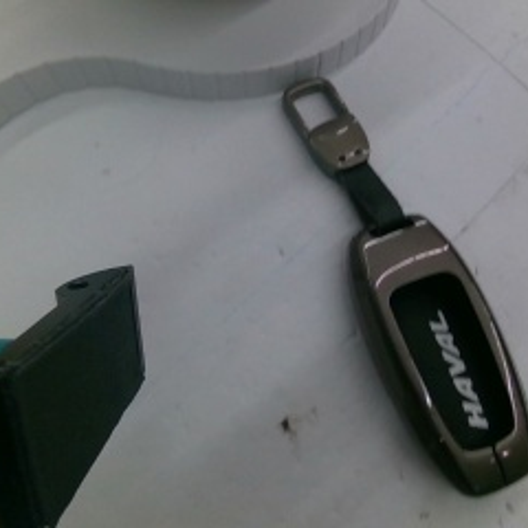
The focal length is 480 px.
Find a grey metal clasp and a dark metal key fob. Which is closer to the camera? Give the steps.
Grey metal clasp: pixel (335, 137), depth ≈ 17.7 cm
Dark metal key fob: pixel (430, 331), depth ≈ 15.1 cm
Depths: 15.1 < 17.7
Answer: dark metal key fob
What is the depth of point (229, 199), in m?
0.17
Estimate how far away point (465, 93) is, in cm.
19.9
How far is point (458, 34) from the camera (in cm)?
20.8
